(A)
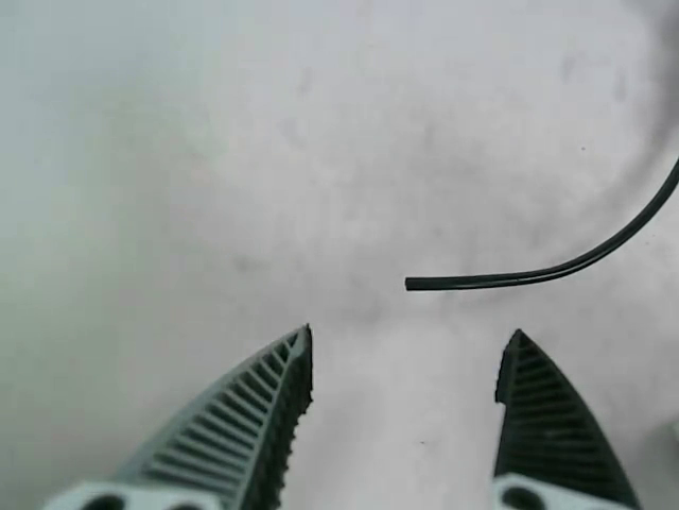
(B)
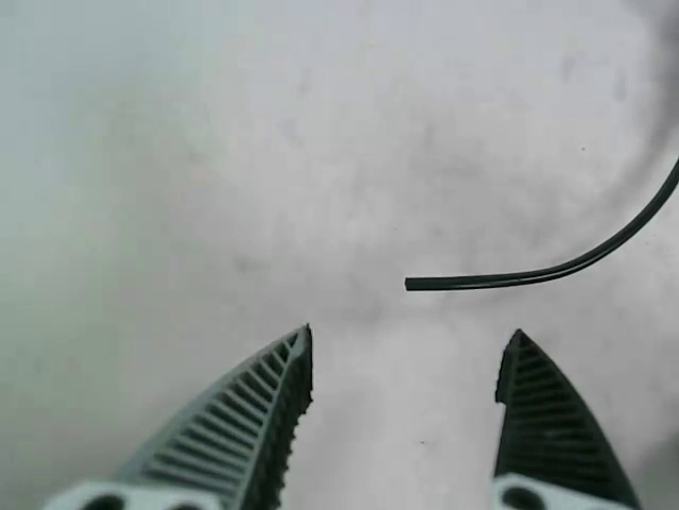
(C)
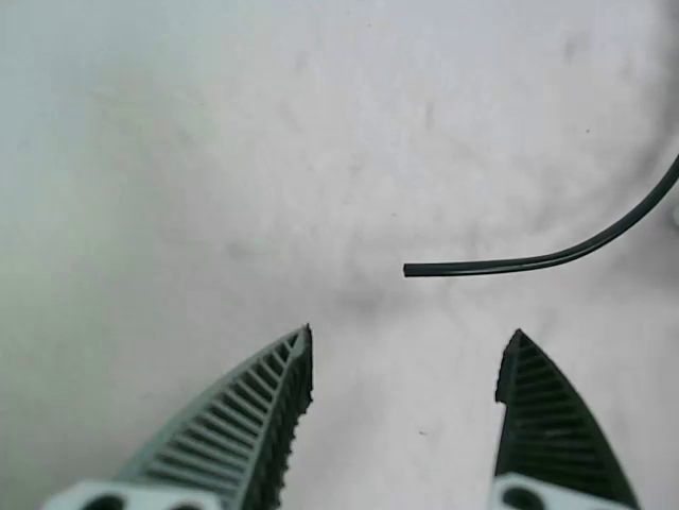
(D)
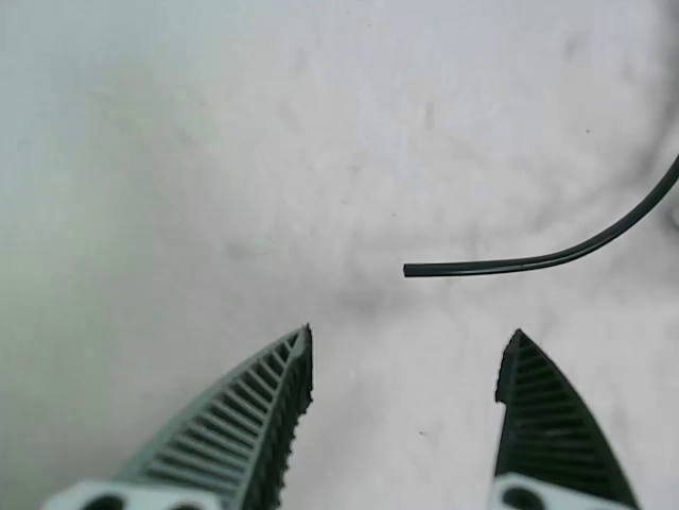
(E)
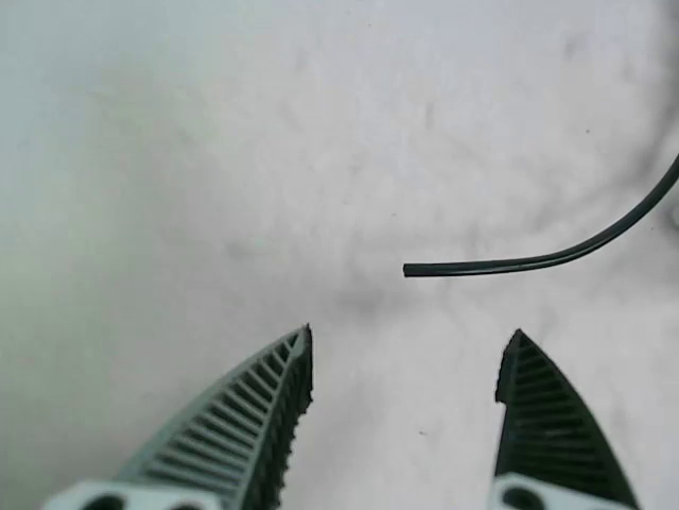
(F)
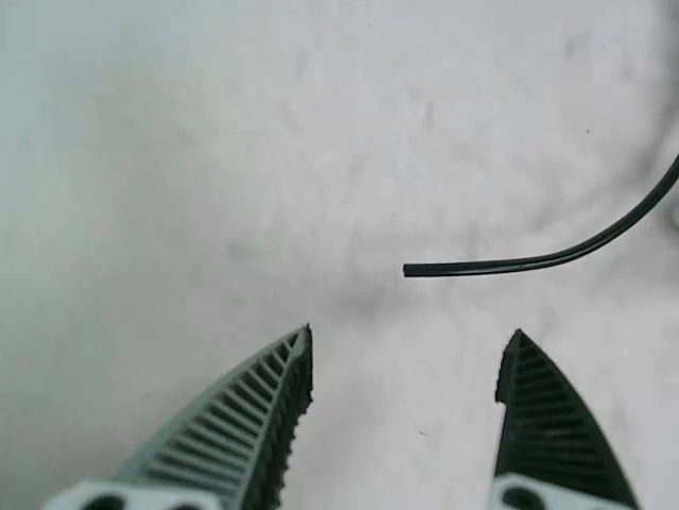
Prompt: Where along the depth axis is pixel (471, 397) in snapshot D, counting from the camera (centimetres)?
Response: Approximately 15.5cm

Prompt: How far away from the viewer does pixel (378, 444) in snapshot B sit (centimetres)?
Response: Approximately 15.8cm

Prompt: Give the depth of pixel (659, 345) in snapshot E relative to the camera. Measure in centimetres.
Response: Approximately 16.0cm

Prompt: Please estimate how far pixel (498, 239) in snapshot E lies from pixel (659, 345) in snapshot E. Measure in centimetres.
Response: Approximately 6.4cm

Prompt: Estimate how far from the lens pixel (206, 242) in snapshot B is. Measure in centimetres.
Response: Approximately 17.6cm

